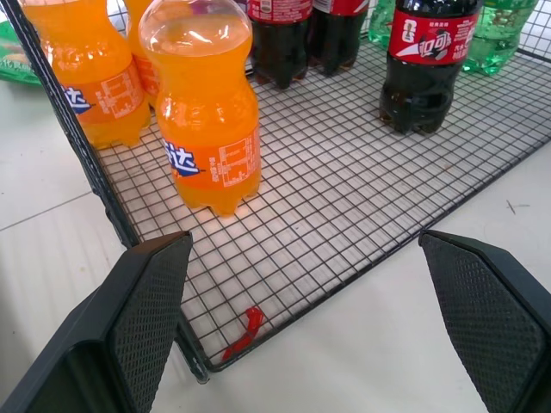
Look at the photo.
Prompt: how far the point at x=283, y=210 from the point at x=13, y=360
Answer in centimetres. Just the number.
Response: 18.1

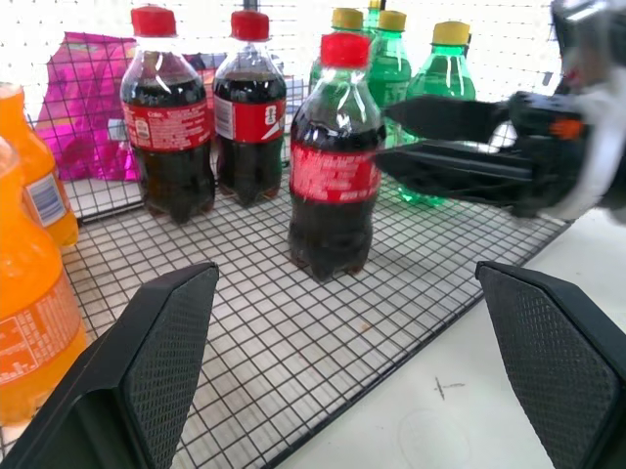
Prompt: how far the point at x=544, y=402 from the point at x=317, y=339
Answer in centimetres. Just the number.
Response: 16.8

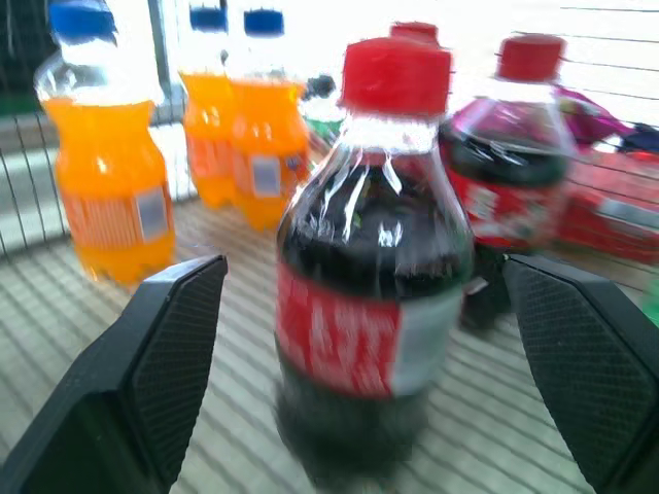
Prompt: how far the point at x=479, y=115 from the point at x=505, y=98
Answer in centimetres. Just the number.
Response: 1.4

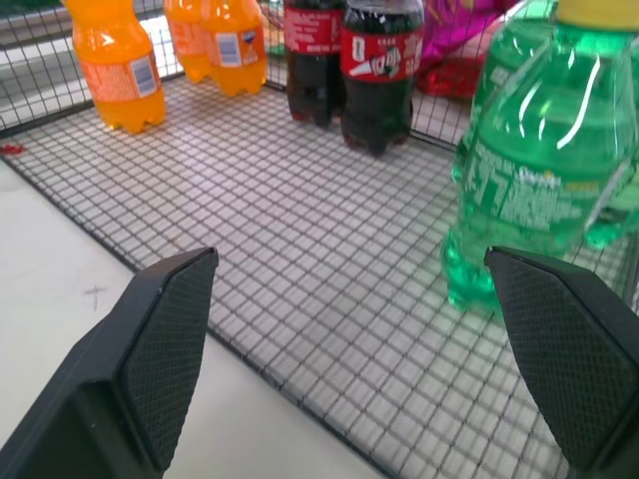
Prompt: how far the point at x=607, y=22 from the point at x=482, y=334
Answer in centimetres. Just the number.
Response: 15.1

